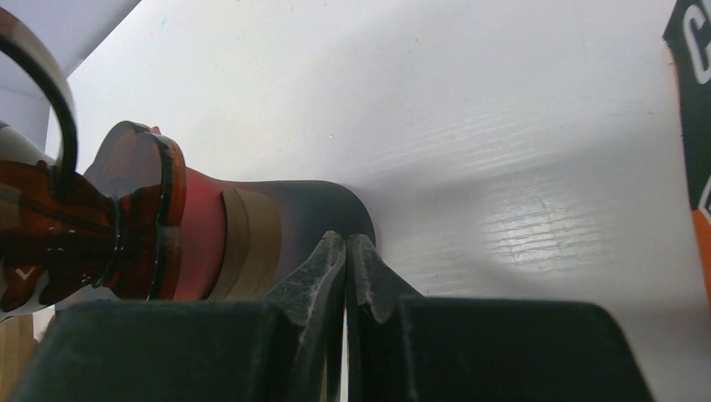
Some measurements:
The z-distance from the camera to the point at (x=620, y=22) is 16.9 cm.
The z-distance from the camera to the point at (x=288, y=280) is 9.6 cm.
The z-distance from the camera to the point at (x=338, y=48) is 27.3 cm.
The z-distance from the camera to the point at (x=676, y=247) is 14.5 cm.
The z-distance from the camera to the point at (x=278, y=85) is 30.7 cm.
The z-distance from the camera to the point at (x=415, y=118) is 22.5 cm.
